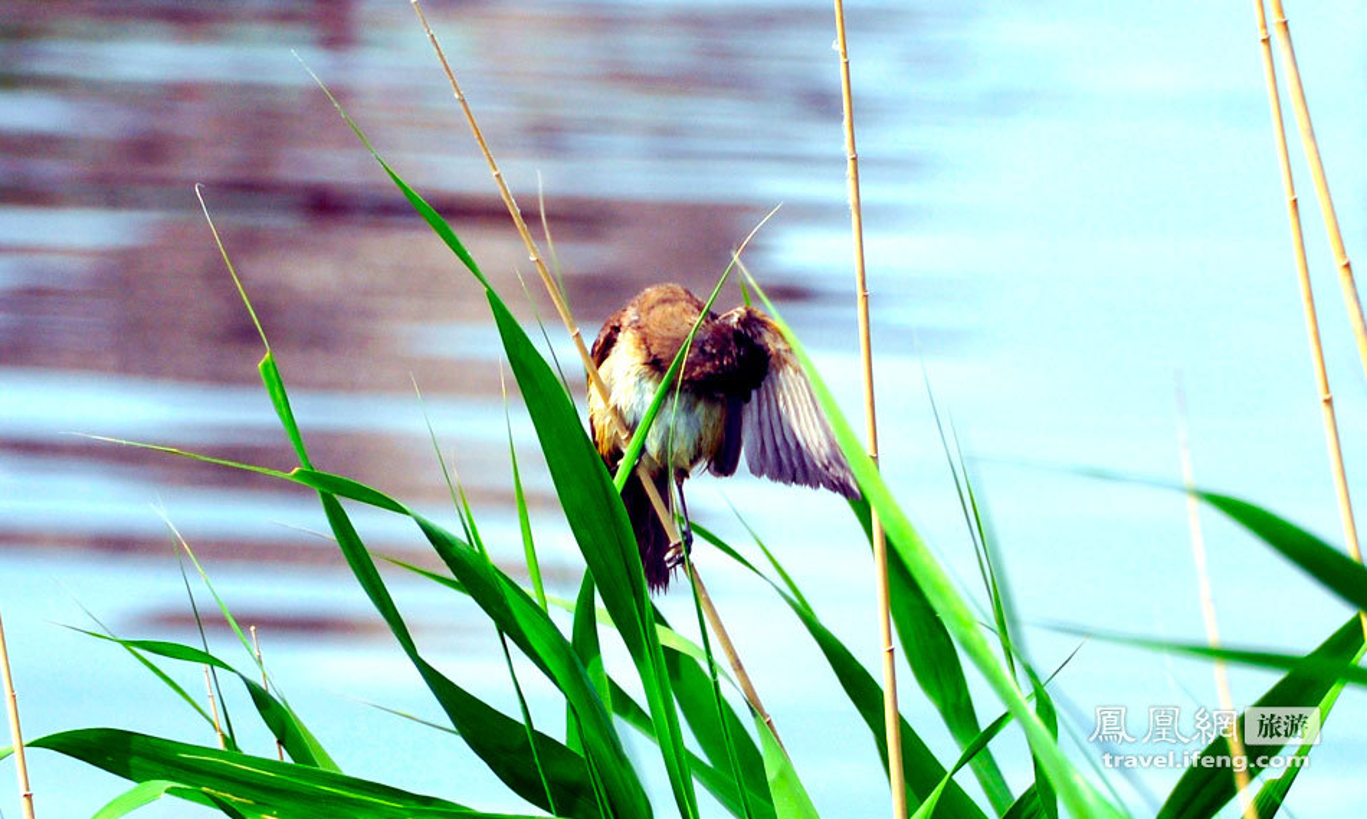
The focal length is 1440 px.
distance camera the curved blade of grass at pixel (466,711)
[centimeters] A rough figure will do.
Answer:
51
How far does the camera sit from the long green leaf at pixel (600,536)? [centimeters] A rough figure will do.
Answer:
49
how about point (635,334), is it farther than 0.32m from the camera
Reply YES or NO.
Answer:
YES
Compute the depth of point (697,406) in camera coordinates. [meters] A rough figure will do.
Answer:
0.74
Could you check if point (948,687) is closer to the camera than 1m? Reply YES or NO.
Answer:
YES
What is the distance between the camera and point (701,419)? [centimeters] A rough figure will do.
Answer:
75
